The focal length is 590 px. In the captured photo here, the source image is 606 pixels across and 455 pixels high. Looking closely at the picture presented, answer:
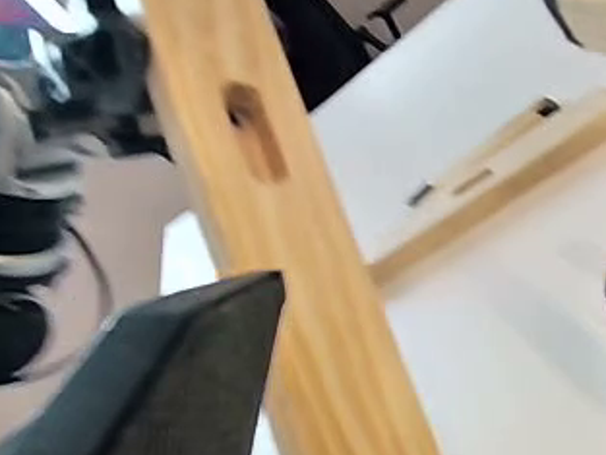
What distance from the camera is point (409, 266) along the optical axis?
398 mm

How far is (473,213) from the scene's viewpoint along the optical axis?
37.6 centimetres

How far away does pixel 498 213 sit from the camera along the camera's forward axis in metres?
0.374

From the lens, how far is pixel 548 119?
391 mm

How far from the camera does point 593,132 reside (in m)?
0.351

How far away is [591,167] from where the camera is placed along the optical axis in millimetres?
345

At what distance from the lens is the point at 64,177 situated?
38.8 centimetres

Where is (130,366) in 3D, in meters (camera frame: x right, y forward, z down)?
(-0.018, 0.068, 0.015)

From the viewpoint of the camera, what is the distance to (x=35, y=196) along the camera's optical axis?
389mm

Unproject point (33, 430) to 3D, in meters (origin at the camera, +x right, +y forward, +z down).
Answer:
(-0.027, 0.065, 0.021)

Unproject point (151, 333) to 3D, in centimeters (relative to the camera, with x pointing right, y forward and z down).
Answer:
(-1.7, 7.2, 1.2)

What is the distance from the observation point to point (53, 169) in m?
0.382
